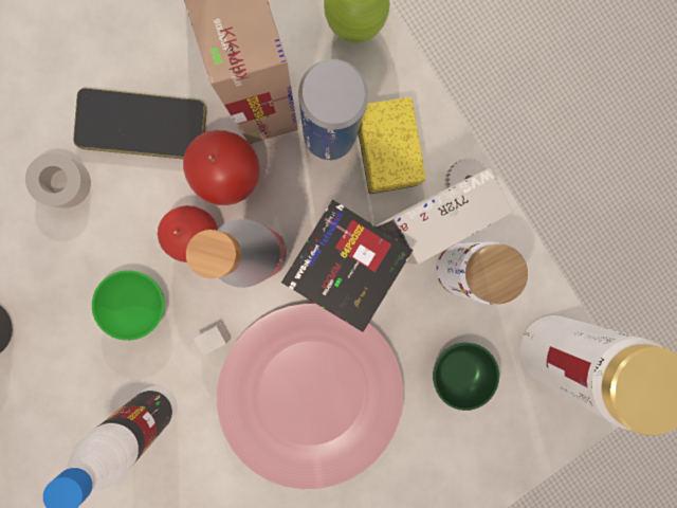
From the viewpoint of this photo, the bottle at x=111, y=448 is 321 millimetres away.
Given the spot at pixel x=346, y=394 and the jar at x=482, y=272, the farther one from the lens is the spot at pixel x=346, y=394.
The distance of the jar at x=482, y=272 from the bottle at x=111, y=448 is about 386 millimetres.
